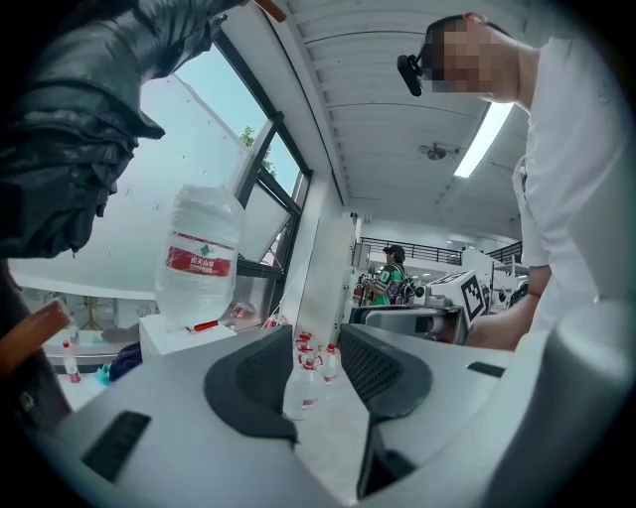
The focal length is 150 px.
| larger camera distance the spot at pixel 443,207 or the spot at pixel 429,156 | the spot at pixel 443,207 |
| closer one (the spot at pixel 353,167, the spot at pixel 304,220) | the spot at pixel 304,220 |
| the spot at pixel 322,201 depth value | 1.91m |
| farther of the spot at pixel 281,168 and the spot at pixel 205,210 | the spot at pixel 281,168 |
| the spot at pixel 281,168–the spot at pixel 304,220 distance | 0.71m |
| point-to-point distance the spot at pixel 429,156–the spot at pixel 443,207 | 1.55m |
